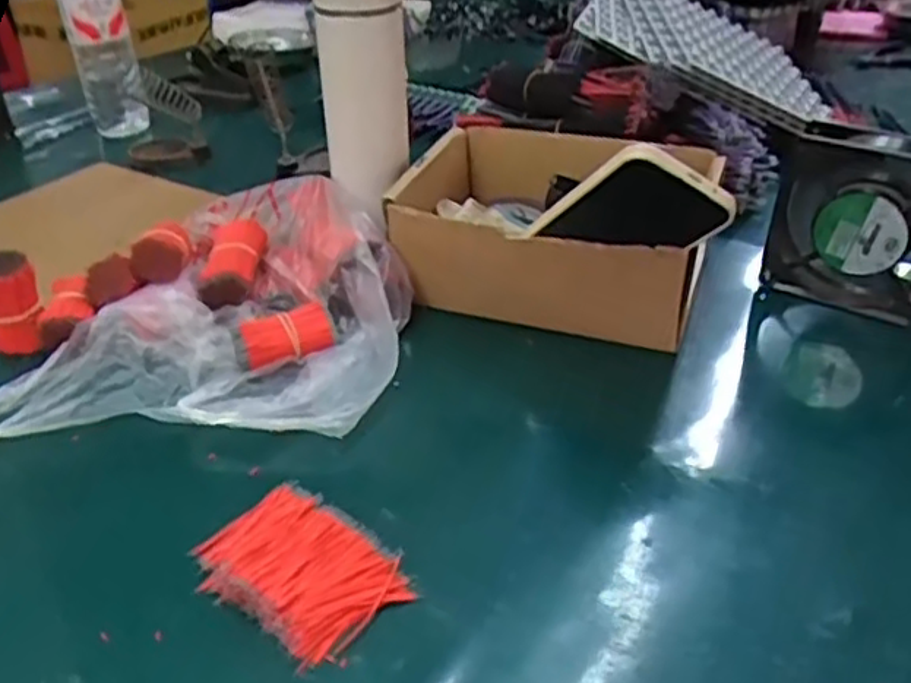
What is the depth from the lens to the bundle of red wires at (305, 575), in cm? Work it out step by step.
Edges: (194, 550), (416, 595)
Actual size across the line of sight ≈ 11.5 cm
Apparent size = sqrt((416 - 194)^2 + (595 - 550)^2) = 227 px
Focal length ≈ 840 px
Depth = focal length * actual size / apparent size = 840 * 11.5 / 227 = 42.6 cm
